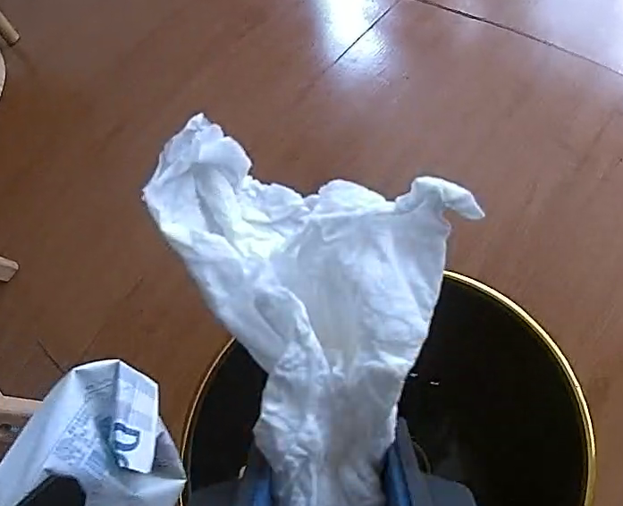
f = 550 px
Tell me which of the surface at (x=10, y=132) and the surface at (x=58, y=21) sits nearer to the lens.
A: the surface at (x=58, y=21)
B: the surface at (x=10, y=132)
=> B: the surface at (x=10, y=132)
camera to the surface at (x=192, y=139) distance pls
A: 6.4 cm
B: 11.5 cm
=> B: 11.5 cm
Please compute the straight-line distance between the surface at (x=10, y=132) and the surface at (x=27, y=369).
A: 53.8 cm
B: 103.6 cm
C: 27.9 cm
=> A: 53.8 cm
